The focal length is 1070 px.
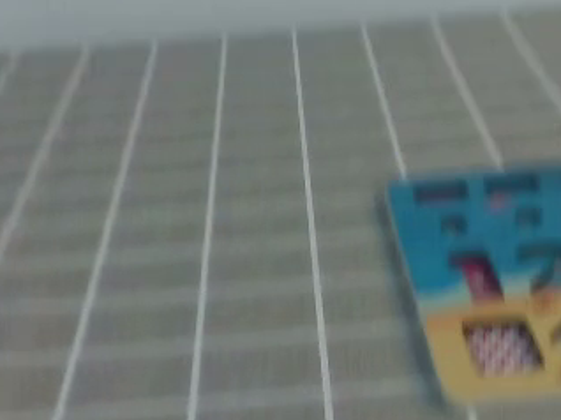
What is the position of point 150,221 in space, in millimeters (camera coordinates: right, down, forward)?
(-62, 6, 517)

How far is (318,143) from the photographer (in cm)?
58.2

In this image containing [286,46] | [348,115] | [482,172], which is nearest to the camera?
[482,172]

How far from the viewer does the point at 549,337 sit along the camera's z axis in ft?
1.28

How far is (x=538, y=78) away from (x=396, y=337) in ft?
0.93

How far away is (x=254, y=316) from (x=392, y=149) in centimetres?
16.9

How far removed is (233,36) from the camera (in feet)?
2.50

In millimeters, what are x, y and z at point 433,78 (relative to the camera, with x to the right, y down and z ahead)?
(92, -79, 652)

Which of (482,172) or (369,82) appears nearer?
(482,172)

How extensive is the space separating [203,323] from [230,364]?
3.3 cm

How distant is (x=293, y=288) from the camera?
0.45 metres

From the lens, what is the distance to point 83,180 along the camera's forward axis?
0.57m

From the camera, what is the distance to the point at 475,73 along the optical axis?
65.1cm

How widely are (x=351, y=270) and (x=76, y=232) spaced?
0.460ft

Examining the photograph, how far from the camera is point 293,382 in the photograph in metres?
0.39

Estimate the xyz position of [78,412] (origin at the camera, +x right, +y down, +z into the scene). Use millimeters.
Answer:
(-72, 73, 385)

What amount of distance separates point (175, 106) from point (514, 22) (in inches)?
9.65

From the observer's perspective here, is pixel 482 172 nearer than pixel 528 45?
Yes

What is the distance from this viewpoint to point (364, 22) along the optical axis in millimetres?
761

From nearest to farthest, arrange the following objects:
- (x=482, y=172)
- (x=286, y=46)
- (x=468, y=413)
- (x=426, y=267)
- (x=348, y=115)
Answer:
(x=468, y=413) → (x=426, y=267) → (x=482, y=172) → (x=348, y=115) → (x=286, y=46)

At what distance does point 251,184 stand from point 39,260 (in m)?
0.11

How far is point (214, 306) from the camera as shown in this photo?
44.0 centimetres

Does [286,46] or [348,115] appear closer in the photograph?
[348,115]
